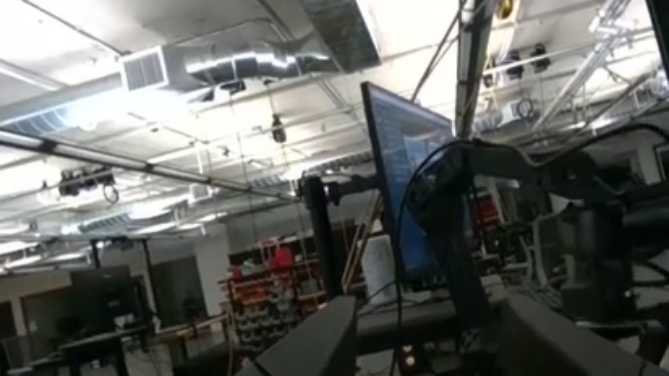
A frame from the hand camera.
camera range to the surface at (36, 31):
383 cm
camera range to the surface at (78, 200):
606 cm
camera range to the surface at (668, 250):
52 cm
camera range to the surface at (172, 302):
586 cm
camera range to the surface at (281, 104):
568 cm
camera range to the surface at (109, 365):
497 cm
